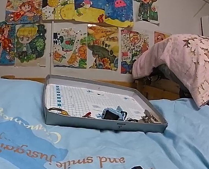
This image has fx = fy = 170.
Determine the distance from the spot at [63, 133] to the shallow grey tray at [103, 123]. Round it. 0.10 m.
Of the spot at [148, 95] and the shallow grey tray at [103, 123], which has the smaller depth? The shallow grey tray at [103, 123].
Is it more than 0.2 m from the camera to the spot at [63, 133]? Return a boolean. True
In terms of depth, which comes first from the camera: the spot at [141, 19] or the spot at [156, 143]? The spot at [156, 143].
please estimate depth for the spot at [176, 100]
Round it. 0.69 m.
